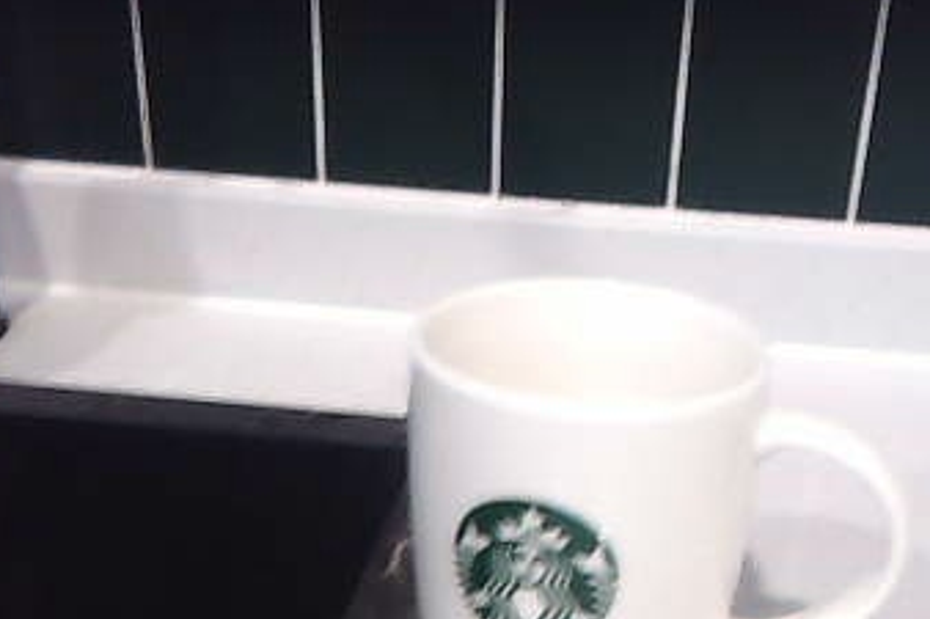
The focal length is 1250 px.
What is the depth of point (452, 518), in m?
0.29
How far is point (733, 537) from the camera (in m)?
0.29
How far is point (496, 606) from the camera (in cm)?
29.1
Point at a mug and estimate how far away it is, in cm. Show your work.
Location: (592, 507)
Opposite edges: (411, 511), (906, 511)
Size in pixels = 906 - 411 = 495 px
Real size: about 11.6 cm
Distance from the camera = focal length * real size / size in pixels = 1250 * 11.6 / 495 = 29.3 cm
